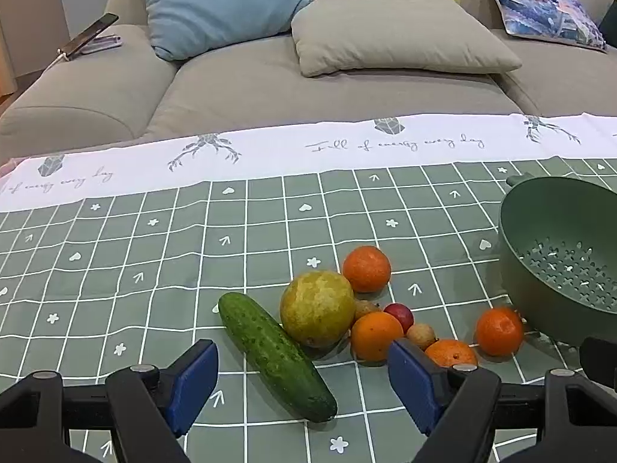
The yellow-green fruit near (x=318, y=305) narrower than 30 mm?
no
Is the 15 mm finger gap wide enough to fit the cucumber?
no
what's the camera-frame offset from the cucumber near (x=285, y=367) to the yellow-green fruit near (x=318, y=305) (left/right, up/down, forward/back)?
right by 26 mm; up by 46 mm; forward by 19 mm
